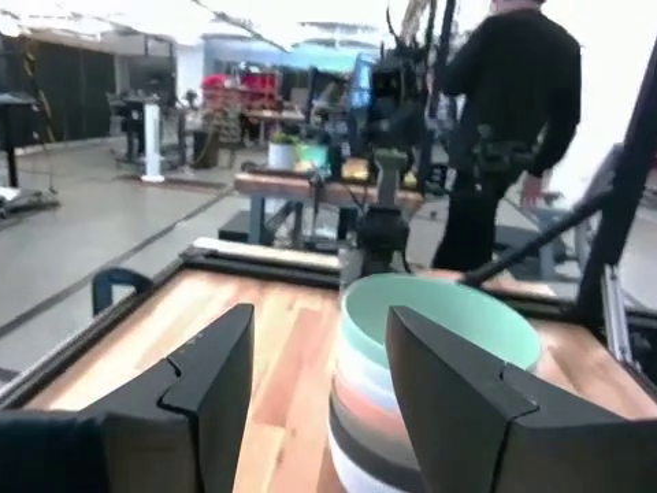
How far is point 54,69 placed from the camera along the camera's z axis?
5.126m

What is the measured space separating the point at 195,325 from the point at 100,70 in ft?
20.126

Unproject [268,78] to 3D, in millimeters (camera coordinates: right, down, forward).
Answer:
(-745, -2070, 5441)

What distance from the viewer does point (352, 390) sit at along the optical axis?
326 mm

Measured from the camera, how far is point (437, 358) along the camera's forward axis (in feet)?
0.264

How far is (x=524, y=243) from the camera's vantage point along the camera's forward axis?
792mm

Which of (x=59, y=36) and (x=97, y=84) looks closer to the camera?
(x=59, y=36)

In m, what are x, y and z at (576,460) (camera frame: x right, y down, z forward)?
(0.027, 0.024, 0.051)

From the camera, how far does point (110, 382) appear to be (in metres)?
0.503

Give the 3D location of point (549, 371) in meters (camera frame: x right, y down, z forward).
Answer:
(0.310, 0.177, 0.651)

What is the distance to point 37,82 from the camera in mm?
4123

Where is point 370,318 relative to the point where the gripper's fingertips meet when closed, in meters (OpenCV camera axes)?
(0.037, 0.045, 0.295)

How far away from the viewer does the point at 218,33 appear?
526.9 centimetres

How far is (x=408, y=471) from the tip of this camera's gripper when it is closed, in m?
0.258

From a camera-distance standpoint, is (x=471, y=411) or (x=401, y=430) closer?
(x=471, y=411)

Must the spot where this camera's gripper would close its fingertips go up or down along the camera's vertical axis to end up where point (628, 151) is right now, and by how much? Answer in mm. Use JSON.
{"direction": "up", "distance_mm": 164}

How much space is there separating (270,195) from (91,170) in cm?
490.8

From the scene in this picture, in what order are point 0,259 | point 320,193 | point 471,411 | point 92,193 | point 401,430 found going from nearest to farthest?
1. point 471,411
2. point 401,430
3. point 320,193
4. point 0,259
5. point 92,193

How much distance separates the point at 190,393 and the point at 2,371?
7.518 ft

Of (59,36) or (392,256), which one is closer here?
(392,256)

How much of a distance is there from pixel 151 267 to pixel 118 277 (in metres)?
2.524

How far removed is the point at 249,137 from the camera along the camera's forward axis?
595.4 cm

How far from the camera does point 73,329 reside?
7.183 ft

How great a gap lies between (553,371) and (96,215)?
14.097 ft

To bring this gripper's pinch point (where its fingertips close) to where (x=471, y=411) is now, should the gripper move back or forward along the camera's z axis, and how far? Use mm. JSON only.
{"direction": "back", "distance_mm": 39}

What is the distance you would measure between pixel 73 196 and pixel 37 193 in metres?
0.528

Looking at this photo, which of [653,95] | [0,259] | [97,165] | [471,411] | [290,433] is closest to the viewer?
[471,411]
